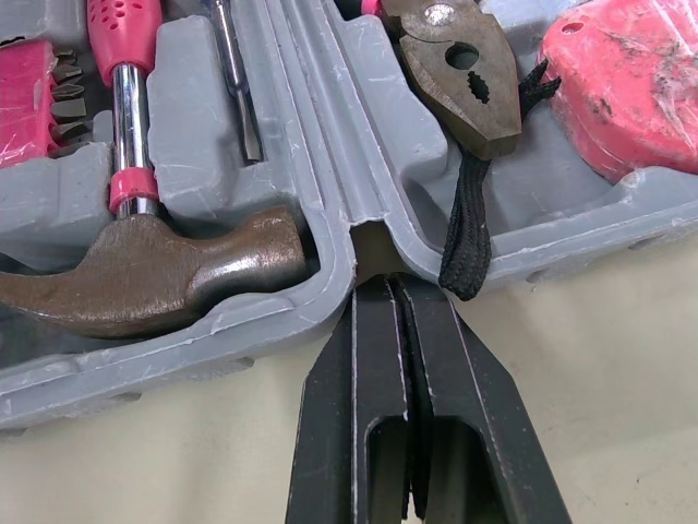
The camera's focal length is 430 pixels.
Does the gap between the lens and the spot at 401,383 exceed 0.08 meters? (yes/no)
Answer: no
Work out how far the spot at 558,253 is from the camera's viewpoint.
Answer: approx. 0.089 meters
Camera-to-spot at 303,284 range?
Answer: approx. 0.089 meters
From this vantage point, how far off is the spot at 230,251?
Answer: approx. 0.094 meters
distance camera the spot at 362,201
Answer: approx. 0.096 meters
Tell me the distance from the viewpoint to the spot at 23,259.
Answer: approx. 0.110 meters
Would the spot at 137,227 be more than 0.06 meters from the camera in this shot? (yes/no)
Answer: yes
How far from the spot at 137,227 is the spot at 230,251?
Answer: approx. 0.024 meters
